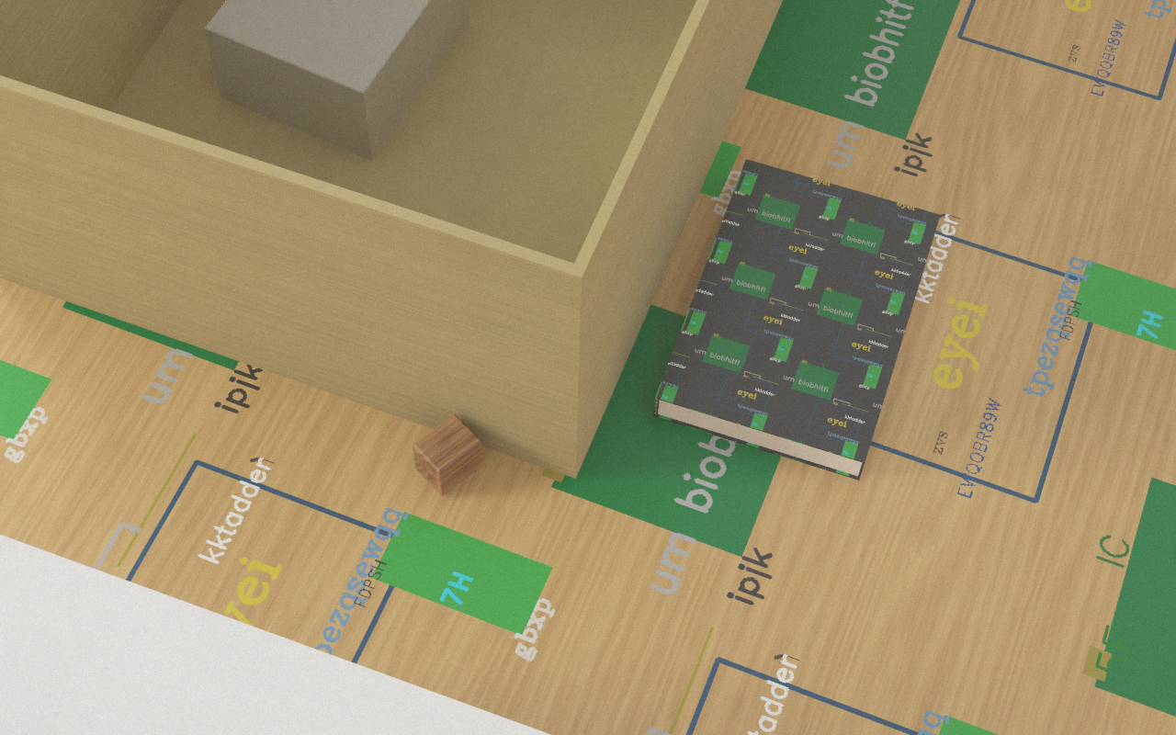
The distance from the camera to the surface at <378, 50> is 47 inches.
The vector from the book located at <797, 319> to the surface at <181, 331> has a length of 15 inches.
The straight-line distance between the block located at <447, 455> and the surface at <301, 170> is 10 inches.
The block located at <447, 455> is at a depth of 43 inches.
